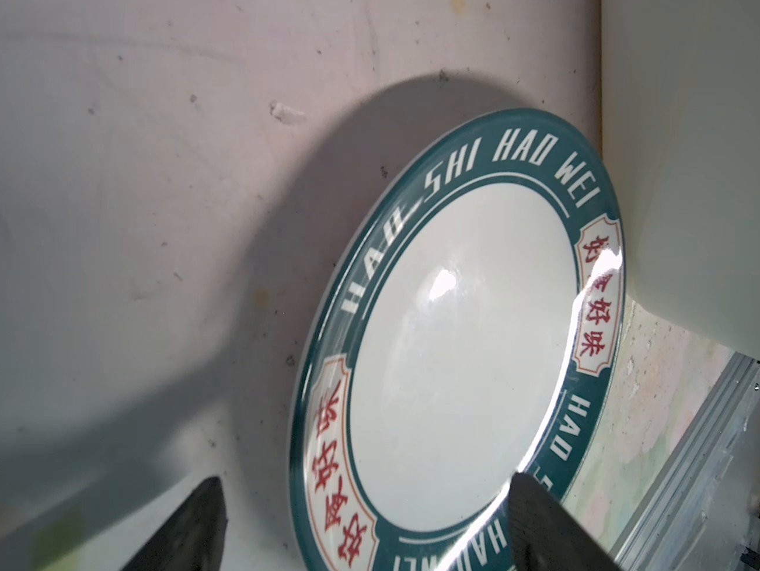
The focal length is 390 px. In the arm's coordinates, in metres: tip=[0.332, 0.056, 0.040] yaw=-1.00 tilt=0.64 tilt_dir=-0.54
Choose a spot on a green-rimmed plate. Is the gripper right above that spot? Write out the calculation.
Green-rimmed plate: pixel (456, 370)
Where the gripper would land: (322, 449)
Error right in the image ≈ 0.065 m
Error up in the image ≈ 0.001 m
Image right, in the arm's axes = (cos(yaw), sin(yaw)) = (cos(-1.00), sin(-1.00)) = (0.540, -0.841)
Image up, in the arm's axes = (-sin(yaw), cos(yaw)) = (0.841, 0.540)
Move = error right × image right + error up × image up = 0.065 × (0.540, -0.841) + 0.001 × (0.841, 0.540) = (0.036, -0.054) m
Goal = tip + move = (0.332, 0.056) + (0.036, -0.054) = (0.368, 0.002) m
Distance to move = √(0.036² + (-0.054)²) = 0.065 m
Lined up (within 0.02 m)? 0.065 ≥ 0.02, so no
